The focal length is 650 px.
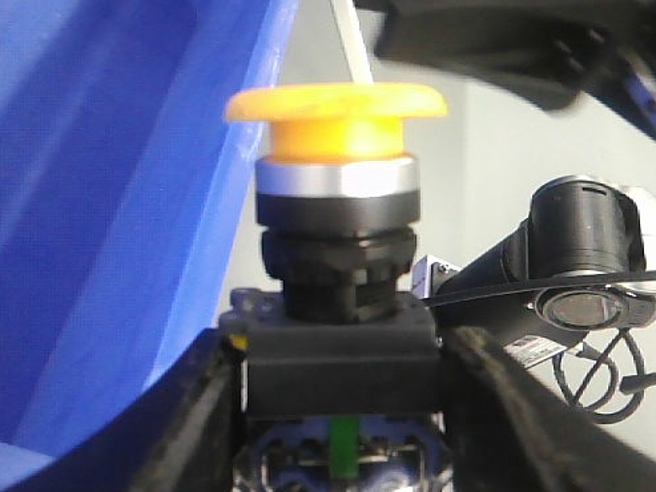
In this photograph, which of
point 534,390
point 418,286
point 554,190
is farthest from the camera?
point 418,286

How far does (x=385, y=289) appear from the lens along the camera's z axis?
113mm

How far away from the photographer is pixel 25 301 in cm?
34.9

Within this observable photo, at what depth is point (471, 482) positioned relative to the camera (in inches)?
4.02

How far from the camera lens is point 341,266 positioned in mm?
106

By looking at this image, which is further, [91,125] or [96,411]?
[91,125]

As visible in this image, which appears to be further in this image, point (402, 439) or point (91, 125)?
point (91, 125)

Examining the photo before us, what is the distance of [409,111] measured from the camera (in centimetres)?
10.0

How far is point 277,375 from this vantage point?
0.109m

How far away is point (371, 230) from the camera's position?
106mm

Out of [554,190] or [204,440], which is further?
[554,190]

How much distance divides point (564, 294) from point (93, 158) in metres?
0.311

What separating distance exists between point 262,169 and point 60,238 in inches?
11.85

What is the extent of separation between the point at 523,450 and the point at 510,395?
0.010 meters

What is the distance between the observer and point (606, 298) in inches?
16.01

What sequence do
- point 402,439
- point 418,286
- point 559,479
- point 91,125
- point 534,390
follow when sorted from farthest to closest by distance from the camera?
1. point 418,286
2. point 91,125
3. point 402,439
4. point 534,390
5. point 559,479

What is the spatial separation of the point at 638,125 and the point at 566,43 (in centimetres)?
4.0

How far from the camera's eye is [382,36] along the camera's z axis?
18.4 centimetres

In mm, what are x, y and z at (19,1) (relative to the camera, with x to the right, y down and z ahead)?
(-202, -160, 430)

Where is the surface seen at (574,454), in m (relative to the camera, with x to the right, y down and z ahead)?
(0.028, 0.024, 0.076)

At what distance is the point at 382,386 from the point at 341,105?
0.047 meters

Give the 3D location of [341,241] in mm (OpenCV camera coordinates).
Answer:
(2, -1, 107)
